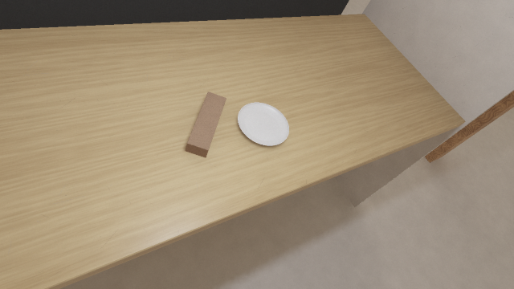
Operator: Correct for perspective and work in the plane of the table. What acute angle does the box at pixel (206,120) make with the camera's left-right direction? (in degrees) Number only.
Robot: 80
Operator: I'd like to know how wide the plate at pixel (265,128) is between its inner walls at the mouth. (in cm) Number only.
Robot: 13.6
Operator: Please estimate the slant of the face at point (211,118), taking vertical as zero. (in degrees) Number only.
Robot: 90
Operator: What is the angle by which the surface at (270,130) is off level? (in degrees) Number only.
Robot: 0
